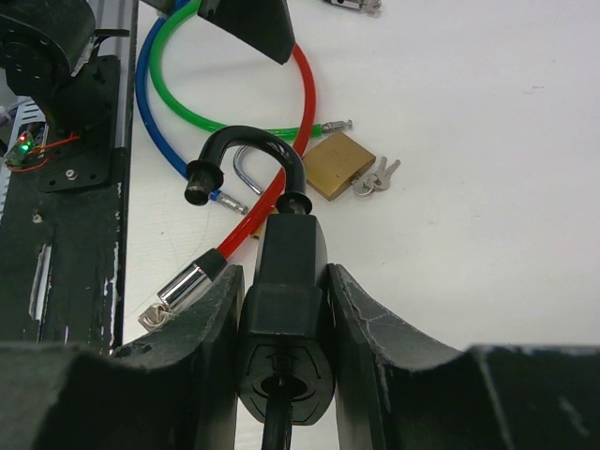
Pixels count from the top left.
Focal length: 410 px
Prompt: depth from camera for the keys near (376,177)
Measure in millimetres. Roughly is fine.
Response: 394mm

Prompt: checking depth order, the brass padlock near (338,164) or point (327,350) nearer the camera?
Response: Point (327,350)

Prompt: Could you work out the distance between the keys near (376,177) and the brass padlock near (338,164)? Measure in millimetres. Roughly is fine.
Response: 39mm

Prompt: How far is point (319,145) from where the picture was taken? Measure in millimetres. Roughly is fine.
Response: 404mm

